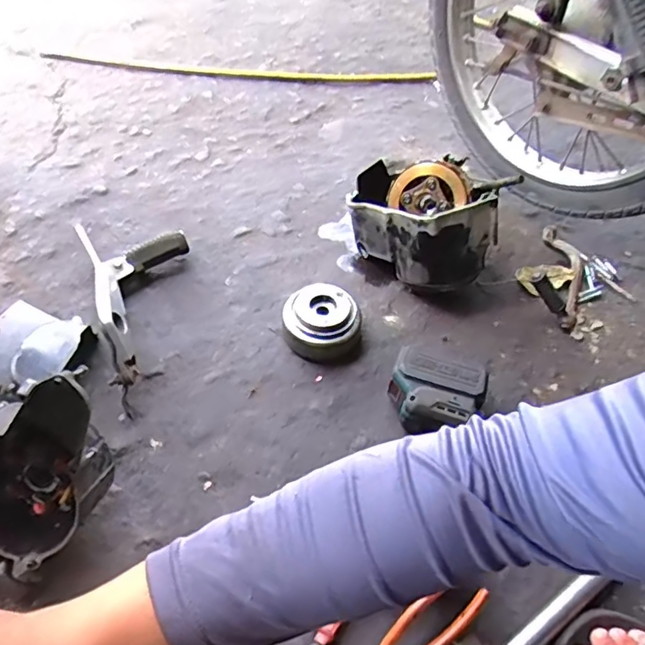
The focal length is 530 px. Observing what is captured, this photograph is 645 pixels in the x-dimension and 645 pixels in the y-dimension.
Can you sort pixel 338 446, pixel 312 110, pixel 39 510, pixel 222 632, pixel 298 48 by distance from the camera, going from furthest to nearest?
pixel 298 48
pixel 312 110
pixel 338 446
pixel 39 510
pixel 222 632

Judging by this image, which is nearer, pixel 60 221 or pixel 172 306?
pixel 172 306

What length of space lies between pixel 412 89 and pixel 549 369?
0.743 meters

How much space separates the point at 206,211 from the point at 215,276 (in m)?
0.150

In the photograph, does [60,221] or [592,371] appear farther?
[60,221]

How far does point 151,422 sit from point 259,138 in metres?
0.620

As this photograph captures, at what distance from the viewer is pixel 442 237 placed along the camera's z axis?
718 mm

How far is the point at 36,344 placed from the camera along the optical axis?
0.675 m

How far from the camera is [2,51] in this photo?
1.194 m

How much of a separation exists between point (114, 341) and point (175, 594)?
0.434m

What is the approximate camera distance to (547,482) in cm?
24.7

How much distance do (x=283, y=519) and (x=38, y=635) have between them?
12.2cm

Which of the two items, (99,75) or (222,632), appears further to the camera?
(99,75)

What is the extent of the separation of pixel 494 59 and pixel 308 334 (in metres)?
0.496

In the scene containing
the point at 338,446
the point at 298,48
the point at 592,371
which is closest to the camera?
the point at 338,446

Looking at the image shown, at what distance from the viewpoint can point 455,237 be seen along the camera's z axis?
724 millimetres

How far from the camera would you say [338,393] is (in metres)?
0.711

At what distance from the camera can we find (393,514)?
26.3 centimetres

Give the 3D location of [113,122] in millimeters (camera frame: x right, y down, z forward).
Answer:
(-418, -399, 1062)

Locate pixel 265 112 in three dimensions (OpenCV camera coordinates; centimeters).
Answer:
(-11.6, -43.0, 109.1)

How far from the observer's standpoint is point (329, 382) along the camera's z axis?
2.367ft

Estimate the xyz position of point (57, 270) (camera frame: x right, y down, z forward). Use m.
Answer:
(-0.405, -0.080, 0.814)

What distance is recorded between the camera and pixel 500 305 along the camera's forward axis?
0.801m
